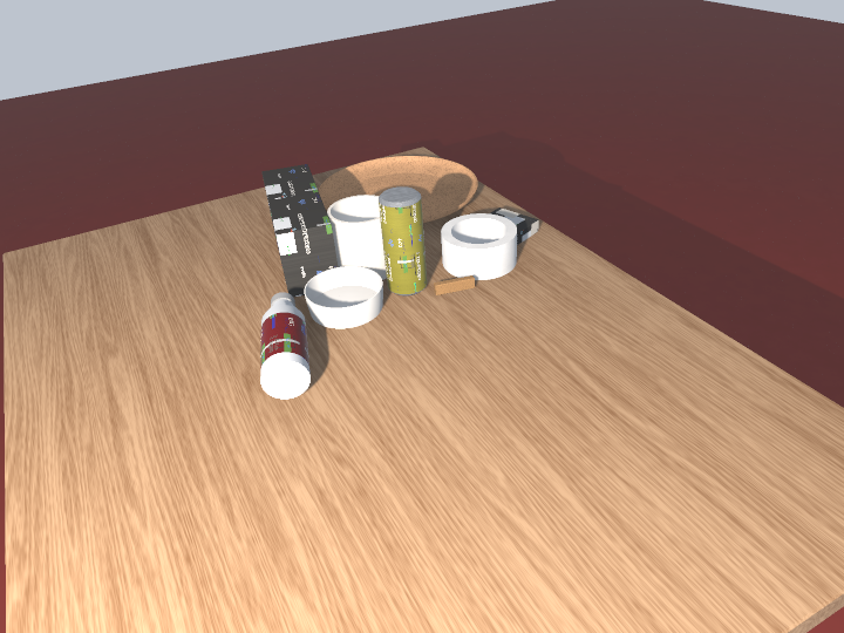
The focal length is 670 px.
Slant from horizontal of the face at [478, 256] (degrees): 90
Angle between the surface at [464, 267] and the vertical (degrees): 0
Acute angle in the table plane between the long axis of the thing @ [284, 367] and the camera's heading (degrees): 8
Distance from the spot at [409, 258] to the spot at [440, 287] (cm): 6
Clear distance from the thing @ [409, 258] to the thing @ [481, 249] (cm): 4
